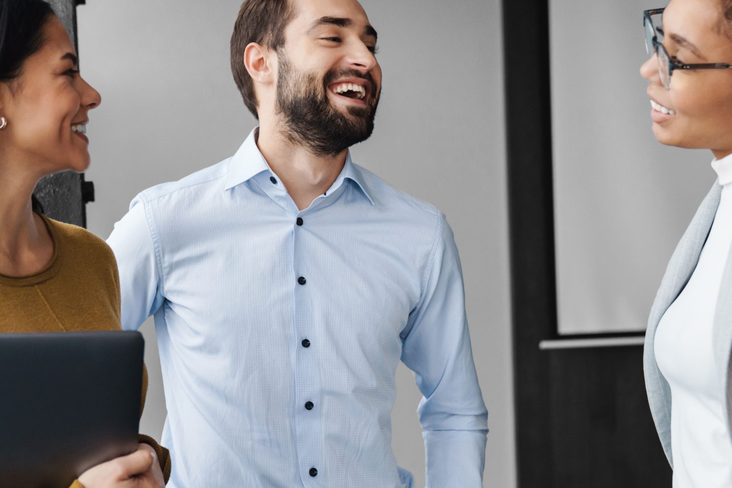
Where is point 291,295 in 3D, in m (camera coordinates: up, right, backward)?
(-0.09, -0.13, -1.73)

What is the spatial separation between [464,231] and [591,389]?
115 centimetres

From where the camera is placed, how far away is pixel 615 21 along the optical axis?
18.2 feet

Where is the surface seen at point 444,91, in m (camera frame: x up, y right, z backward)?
(0.87, 0.44, -5.63)

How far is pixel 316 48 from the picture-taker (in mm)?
1777

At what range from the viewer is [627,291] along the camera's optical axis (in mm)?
5561

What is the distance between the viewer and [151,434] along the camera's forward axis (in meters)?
5.61

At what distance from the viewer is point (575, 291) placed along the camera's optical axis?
554cm

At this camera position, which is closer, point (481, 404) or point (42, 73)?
point (42, 73)

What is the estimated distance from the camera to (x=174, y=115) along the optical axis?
5451 millimetres

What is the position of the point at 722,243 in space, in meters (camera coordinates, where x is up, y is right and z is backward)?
(0.00, 0.49, -1.38)

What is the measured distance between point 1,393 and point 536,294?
4702mm

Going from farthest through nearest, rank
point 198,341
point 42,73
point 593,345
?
1. point 593,345
2. point 198,341
3. point 42,73

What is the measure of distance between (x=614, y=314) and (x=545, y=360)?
46cm

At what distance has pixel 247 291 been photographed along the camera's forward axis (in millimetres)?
1719

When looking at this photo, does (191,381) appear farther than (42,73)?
Yes

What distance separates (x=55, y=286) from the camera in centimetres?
128

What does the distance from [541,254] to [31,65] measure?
14.9 feet

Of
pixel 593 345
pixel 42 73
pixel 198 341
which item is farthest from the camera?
pixel 593 345

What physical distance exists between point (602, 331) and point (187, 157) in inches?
99.9

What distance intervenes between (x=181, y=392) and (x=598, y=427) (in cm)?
423

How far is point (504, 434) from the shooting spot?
18.4 feet
